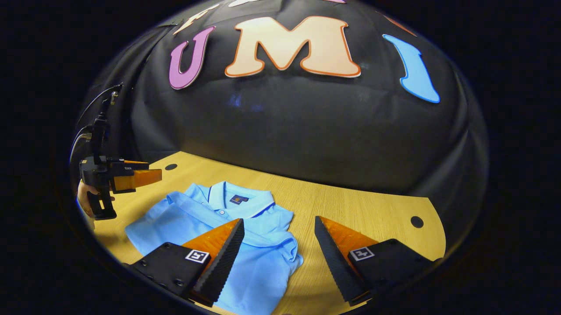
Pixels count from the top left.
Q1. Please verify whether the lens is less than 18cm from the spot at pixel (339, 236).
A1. yes

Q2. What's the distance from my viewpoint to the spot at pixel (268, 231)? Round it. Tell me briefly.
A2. 24cm or so.

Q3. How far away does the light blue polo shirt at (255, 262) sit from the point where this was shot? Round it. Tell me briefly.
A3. Looks like 16cm.

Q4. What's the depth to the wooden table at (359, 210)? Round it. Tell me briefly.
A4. Estimated at 29cm.

